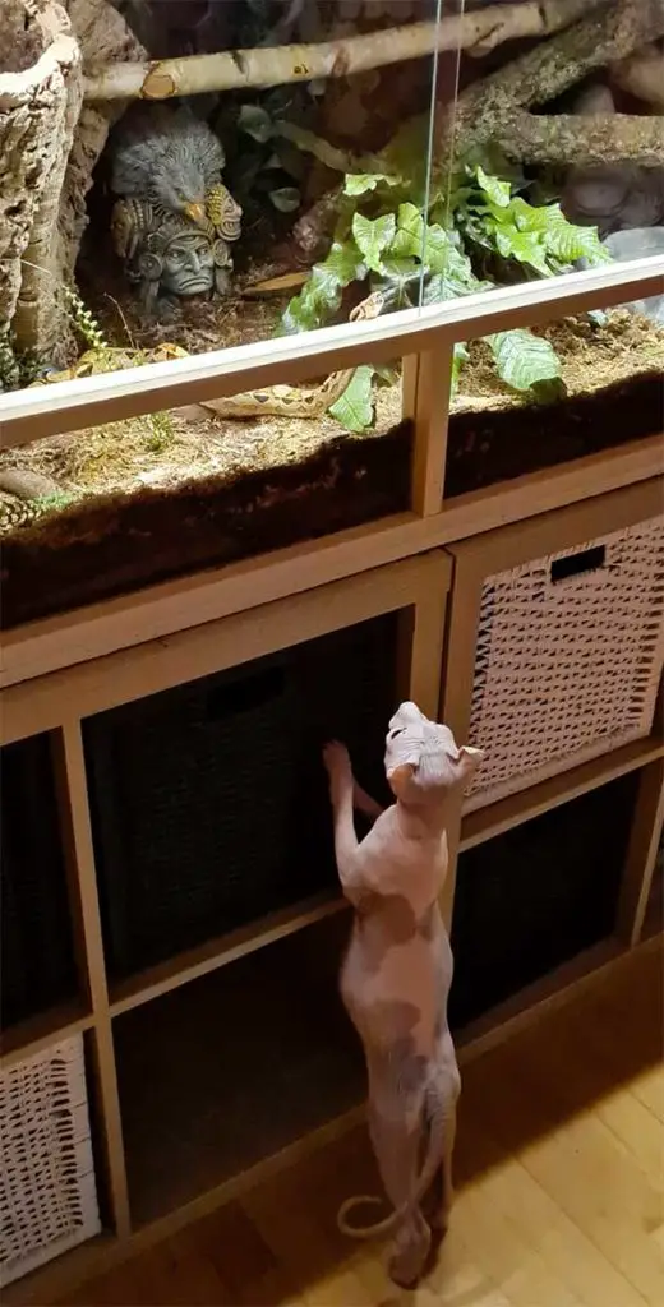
Q1. Give me the range from the camera to the black fabric storage bin at x=230, y=790.
[A] 212 cm
[B] 365 cm
A1. A

Q2. So how far away from us is the spiky stone sculpture at x=170, y=207 in this picture?
[A] 45 cm
[B] 22 cm
[C] 95 cm
[D] 199 cm
A2. D

Q3. what is distance of point x=331, y=757 to the camera
[A] 107 cm
[B] 216 cm
[C] 435 cm
A3. B

Q4. What depth does the camera see the snake at?
[A] 20 cm
[B] 42 cm
[C] 197 cm
[D] 92 cm
A4. C

